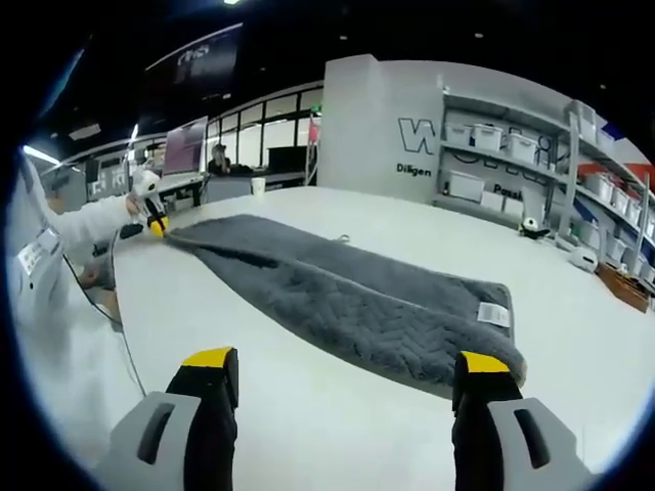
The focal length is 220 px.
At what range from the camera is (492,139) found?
55.17 inches

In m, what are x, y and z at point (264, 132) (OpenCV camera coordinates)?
(-1.633, -2.663, 3.949)

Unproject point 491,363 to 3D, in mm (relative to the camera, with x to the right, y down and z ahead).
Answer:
(74, 53, 76)

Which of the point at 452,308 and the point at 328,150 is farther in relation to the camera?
the point at 328,150

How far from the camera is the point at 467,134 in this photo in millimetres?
1653

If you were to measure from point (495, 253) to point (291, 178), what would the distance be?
8.866ft

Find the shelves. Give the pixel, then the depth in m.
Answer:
(512, 153), 1.371 m

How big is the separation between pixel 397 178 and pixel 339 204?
2060mm

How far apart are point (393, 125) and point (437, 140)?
0.902 m

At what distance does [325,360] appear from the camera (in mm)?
191

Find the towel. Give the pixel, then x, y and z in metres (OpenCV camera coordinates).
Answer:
[348, 292], at (0.011, 0.046, 0.265)

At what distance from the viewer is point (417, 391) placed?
6.20 inches

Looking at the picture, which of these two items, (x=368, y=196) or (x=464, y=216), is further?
(x=368, y=196)

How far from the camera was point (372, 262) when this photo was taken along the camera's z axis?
0.378 metres

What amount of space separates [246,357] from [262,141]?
4.910 meters

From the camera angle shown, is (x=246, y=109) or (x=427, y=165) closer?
(x=427, y=165)

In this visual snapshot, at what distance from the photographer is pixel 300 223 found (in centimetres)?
58.3

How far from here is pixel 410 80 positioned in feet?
6.550

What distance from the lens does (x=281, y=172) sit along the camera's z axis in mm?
2796
